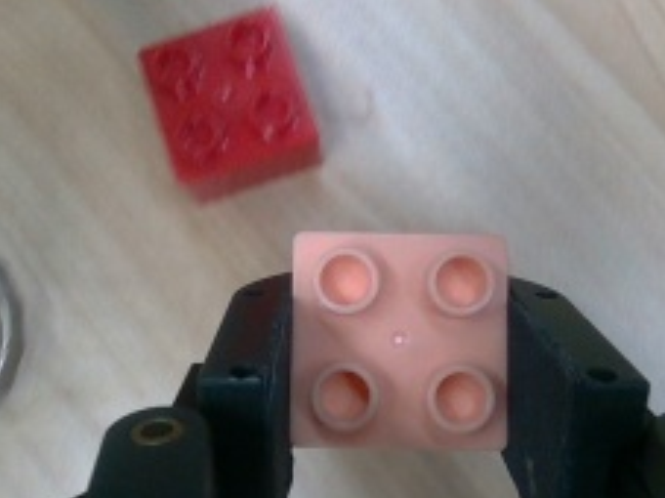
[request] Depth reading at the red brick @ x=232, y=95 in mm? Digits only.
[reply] 134
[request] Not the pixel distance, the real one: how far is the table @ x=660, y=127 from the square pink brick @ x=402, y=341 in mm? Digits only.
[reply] 94
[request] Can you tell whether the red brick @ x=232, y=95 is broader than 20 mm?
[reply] yes
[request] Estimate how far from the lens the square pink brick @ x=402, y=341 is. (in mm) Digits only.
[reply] 102
